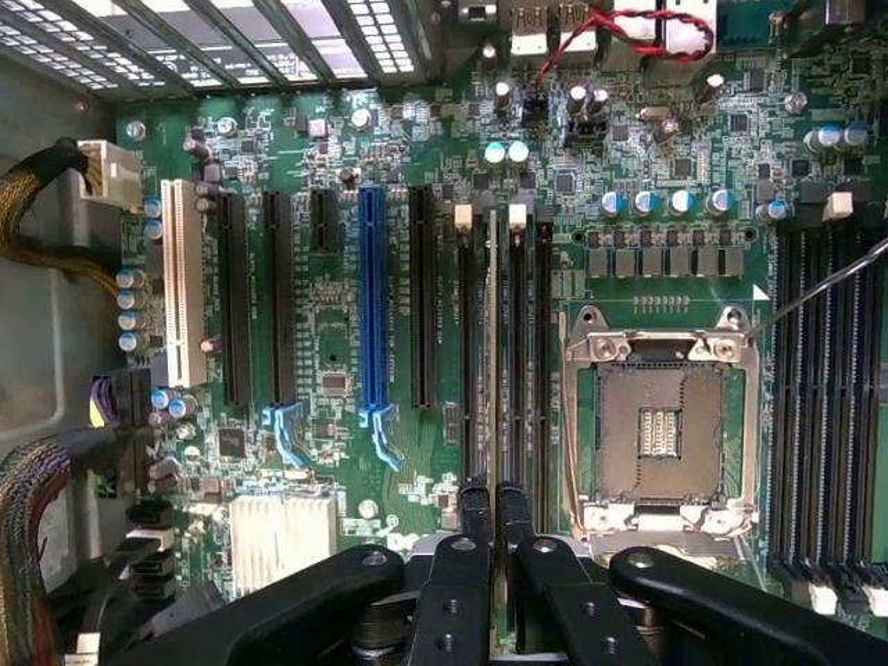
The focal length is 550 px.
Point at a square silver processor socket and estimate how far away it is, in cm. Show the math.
Pixel: (665, 418)
Opposite edges: (659, 530), (661, 329)
Apparent span = sqrt((661 - 659)**2 + (530 - 329)**2) = 201 px
True span ~ 8.2 cm
Distance = focal length * true span / apparent span = 550 * 8.2 / 201 = 22.4 cm
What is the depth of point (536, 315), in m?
0.22
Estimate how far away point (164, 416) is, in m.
0.23
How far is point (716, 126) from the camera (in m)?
0.21
